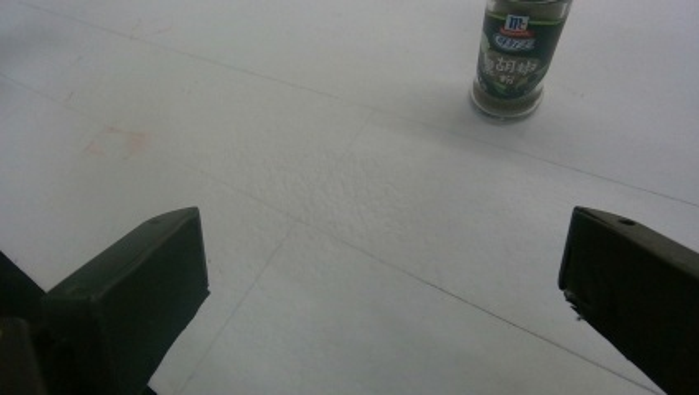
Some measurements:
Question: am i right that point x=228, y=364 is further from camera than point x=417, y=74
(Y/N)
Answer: N.

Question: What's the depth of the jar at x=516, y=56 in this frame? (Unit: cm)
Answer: Maybe 17.8cm.

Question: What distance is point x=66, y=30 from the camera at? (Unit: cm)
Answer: Roughly 37.6cm from the viewpoint.

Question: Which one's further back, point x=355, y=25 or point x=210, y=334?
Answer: I'd go with point x=355, y=25.

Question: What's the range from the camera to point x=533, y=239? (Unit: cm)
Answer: 17.8cm.

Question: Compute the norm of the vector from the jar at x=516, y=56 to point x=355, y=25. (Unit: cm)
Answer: They're about 15.7cm apart.

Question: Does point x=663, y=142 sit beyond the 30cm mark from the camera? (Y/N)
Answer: N.

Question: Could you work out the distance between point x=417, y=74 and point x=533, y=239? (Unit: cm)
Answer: Just about 13.7cm.

